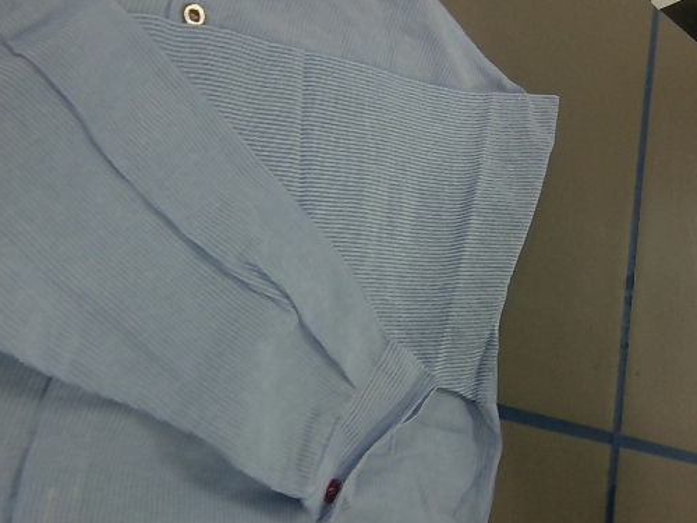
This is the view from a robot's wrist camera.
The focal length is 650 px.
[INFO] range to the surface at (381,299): 393 mm
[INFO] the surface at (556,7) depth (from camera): 529 mm
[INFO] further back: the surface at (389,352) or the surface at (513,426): The surface at (513,426)
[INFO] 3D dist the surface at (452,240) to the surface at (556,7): 240 mm
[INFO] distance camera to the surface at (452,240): 423 mm
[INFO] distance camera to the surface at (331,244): 371 mm
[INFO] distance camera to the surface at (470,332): 417 mm
